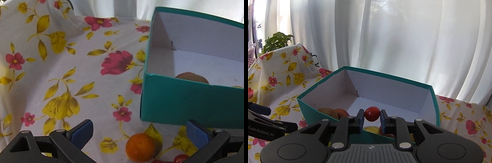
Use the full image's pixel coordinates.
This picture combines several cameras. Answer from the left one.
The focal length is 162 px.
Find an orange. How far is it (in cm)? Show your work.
Position in the image: (140, 147)
Endpoints: (125, 148), (155, 148)
Apparent size = 155 − 125 = 30 px
True size ≈ 3.9 cm
Depth = focal length × true size ÷ apparent size = 162 × 3.9 ÷ 30 = 21.1 cm
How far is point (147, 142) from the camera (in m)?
0.200
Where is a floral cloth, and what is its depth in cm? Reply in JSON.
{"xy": [52, 68], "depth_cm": 32.8}
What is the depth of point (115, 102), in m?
0.280
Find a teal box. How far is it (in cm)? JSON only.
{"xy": [203, 105], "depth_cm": 20.1}
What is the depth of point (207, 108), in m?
0.205
